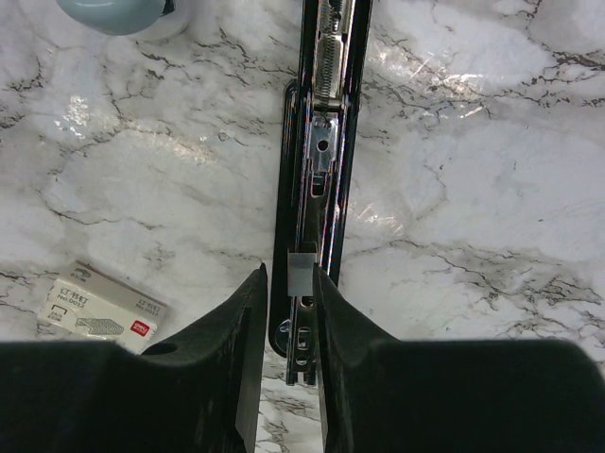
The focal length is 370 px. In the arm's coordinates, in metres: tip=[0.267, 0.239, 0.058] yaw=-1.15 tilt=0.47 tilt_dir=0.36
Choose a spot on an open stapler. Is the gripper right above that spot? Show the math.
Open stapler: at (326, 160)
Going straight down, the gripper lands at: (290, 261)
Offset right in the picture: about 0.015 m
Offset up in the picture: about 0.044 m
Picture right, in the arm's axes = (cos(yaw), sin(yaw)) = (cos(-1.15), sin(-1.15)) = (0.408, -0.913)
Picture up, in the arm's axes = (-sin(yaw), cos(yaw)) = (0.913, 0.408)
Move = offset right * picture right + offset up * picture up = 0.015 * (0.408, -0.913) + 0.044 * (0.913, 0.408) = (0.046, 0.004) m
Target = tip + move = (0.267, 0.239) + (0.046, 0.004) = (0.313, 0.243) m
Distance to move = sqrt(0.046^2 + 0.004^2) = 0.046 m
Lined up (within 0.02 m)? 0.046 >= 0.02, so no
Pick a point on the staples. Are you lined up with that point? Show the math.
Staples: at (301, 270)
Going straight down, the gripper lands at: (290, 261)
Offset right in the picture: about 0.005 m
Offset up in the picture: about -0.004 m
Picture right, in the arm's axes = (cos(yaw), sin(yaw)) = (cos(-1.15), sin(-1.15)) = (0.408, -0.913)
Picture up, in the arm's axes = (-sin(yaw), cos(yaw)) = (0.913, 0.408)
Move = offset right * picture right + offset up * picture up = 0.005 * (0.408, -0.913) + (-0.004) * (0.913, 0.408) = (-0.002, -0.006) m
Target = tip + move = (0.267, 0.239) + (-0.002, -0.006) = (0.265, 0.233) m
Distance to move = sqrt((-0.002)^2 + (-0.006)^2) = 0.006 m
Lined up (within 0.02 m)? 0.006 < 0.02, so yes
